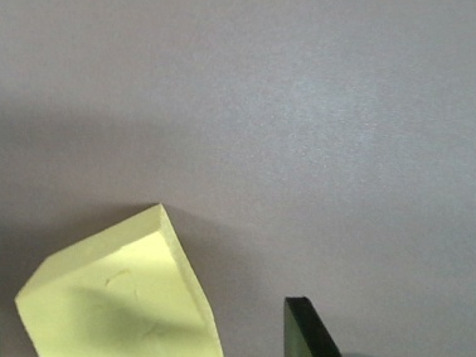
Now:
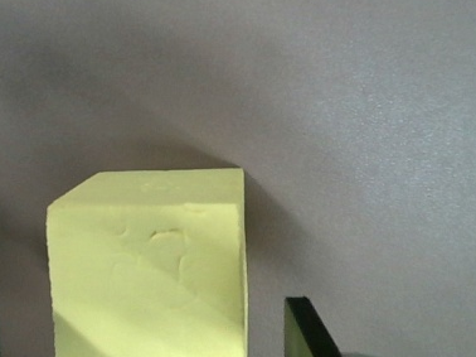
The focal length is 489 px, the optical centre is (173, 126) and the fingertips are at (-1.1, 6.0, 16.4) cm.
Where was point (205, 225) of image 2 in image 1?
[144, 257]
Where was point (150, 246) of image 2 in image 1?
[108, 292]
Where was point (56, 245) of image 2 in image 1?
[33, 328]
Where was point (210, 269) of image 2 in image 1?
[162, 289]
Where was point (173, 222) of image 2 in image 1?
[118, 266]
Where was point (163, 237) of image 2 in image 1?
[115, 281]
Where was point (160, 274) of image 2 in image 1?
[125, 311]
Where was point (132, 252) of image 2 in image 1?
[97, 303]
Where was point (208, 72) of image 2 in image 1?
[103, 140]
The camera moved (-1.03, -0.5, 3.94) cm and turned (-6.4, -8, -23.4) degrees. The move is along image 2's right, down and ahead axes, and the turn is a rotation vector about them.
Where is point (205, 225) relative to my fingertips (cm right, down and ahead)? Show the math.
In image 1: (144, 257)
Lens distortion: small
With the camera's turn undone = (144, 257) rotated by (6.4, 8, 23.4) degrees = (173, 193)
Shift in x = 173 - 205 = -32 px
Pixels from centre = 173 - 173 = 0 px
Depth = (focal length × move right - pixels from centre × move ahead) / shift = (489 × (-1.03) - 0 × 3.94) / (-32) = (-503.67 - 0) / (-32) = -503.67 / (-32) = 15.7 cm
Right of the camera = (x - centre x) × depth / focal length = (205 - 173) × 15.7 / 489 = 1.0 cm
Down from the camera = (y - centre y) × depth / focal length = (225 - 126) × 15.7 / 489 = 3.2 cm
From the fingertips = (right, down, depth) - fingertips = (1.0, 3.2, 15.7) - (-1.1, 6.0, 16.4) = (2.1, -2.8, -0.7) cm
Would closing now pinch that exact spot? no
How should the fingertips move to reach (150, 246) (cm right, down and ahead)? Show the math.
In image 1: (108, 292)
Lens distortion: small
With the camera's turn undone = (108, 292) rotated by (6.4, 8, 23.4) degrees = (129, 208)
Shift in y = 208 - 246 = -38 px
Pixels from centre = 208 - 126 = 82 px
Depth = (focal length × move down - pixels from centre × move ahead) / shift = (489 × (-0.5) - 82 × 3.94) / (-38) = (-244.5 - 323.08) / (-38) = -567.58 / (-38) = 14.9 cm
Right of the camera = (x - centre x) × depth / focal length = (150 - 173) × 14.9 / 489 = -0.7 cm
Down from the camera = (y - centre y) × depth / focal length = (246 - 126) × 14.9 / 489 = 3.7 cm
From the fingertips = (right, down, depth) - fingertips = (-0.7, 3.7, 14.9) - (-1.1, 6.0, 16.4) = (0.4, -2.3, -1.5) cm
Would closing now pinch that exact spot? no
